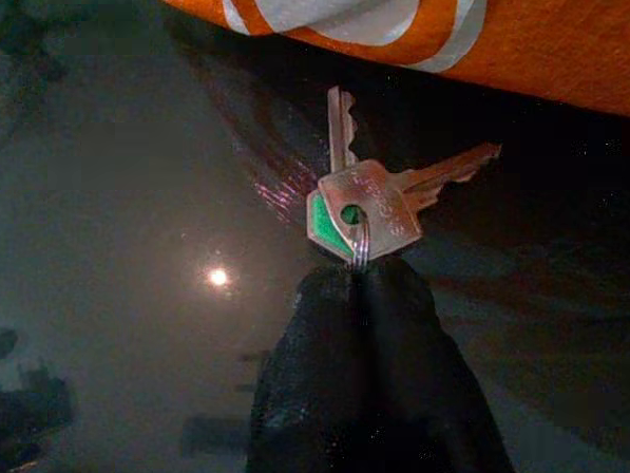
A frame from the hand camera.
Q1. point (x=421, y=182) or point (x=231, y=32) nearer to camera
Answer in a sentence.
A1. In this photo, of point (x=421, y=182) and point (x=231, y=32), the one closer to the camera is point (x=421, y=182).

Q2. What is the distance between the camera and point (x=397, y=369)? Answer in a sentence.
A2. The camera is separated from point (x=397, y=369) by 6 cm.

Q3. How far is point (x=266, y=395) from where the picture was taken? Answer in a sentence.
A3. The camera depth at point (x=266, y=395) is 6 cm.

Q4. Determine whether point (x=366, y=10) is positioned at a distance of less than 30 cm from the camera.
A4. Yes.

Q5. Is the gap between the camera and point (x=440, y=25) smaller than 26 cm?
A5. Yes.

